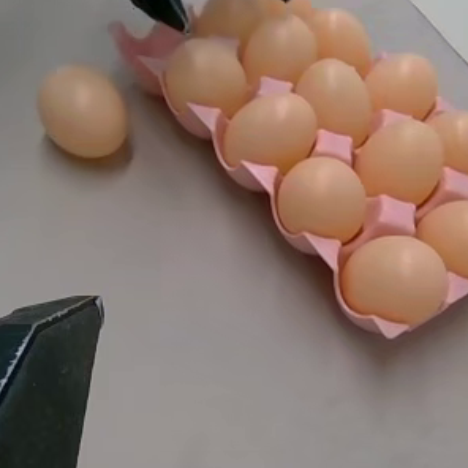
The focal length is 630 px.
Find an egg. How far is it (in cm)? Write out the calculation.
Location: (83, 113)
Edges: (46, 130), (119, 93)
Apparent span = √((119 - 46)² + (130 - 93)²) = 82 px
Real span ≈ 3.8 cm
Depth = focal length · real span / apparent span = 630 · 3.8 / 82 = 29.2 cm
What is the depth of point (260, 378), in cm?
24.7
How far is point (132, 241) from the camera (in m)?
0.279
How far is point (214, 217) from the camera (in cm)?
30.1
